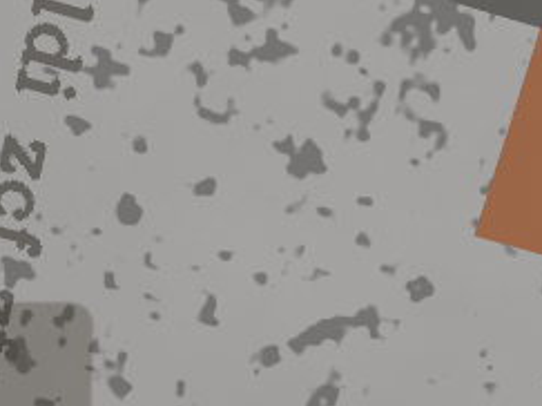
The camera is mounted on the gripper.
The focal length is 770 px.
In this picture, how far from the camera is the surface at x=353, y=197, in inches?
5.8 inches
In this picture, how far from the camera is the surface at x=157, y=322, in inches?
6.0 inches
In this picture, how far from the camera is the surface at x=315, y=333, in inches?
5.9 inches
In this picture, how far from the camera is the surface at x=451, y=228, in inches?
5.8 inches
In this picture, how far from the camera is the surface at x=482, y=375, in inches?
5.9 inches
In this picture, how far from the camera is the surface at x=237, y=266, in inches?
5.9 inches
